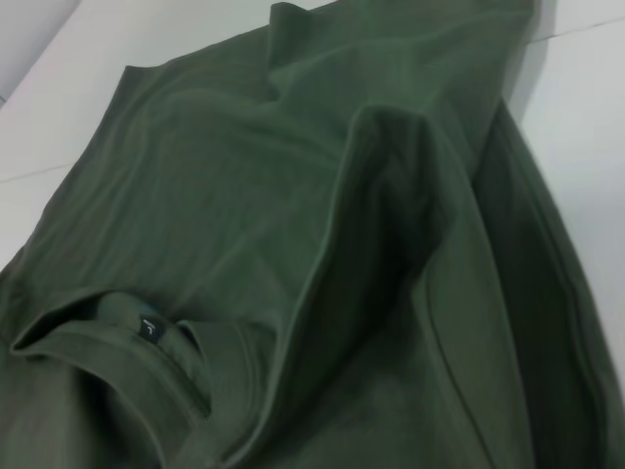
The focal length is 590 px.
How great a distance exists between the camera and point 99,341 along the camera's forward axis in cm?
39.8

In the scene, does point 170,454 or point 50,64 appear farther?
point 50,64

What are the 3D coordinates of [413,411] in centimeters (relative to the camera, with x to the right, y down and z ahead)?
(4.0, 7.2, 24.7)

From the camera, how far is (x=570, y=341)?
0.777 feet

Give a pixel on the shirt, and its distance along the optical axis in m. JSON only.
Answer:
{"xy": [244, 194], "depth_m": 0.415}

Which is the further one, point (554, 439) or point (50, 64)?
point (50, 64)

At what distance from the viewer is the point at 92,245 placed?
19.20 inches

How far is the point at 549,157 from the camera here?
297 mm

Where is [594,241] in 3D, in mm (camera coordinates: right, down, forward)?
(119, 2, 257)

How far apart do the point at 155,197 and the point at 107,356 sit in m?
0.147

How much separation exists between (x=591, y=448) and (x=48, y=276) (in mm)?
430

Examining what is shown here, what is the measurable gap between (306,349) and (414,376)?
0.051 metres

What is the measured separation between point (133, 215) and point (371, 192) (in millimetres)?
274

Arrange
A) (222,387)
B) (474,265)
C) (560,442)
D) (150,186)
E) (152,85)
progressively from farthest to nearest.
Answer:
(152,85), (150,186), (222,387), (474,265), (560,442)

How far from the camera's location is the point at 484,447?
221 millimetres

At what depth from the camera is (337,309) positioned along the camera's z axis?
0.902ft

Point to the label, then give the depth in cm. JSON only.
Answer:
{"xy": [148, 329], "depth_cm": 37.3}

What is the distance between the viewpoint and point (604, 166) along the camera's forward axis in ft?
0.909

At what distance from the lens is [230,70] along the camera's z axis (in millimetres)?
552
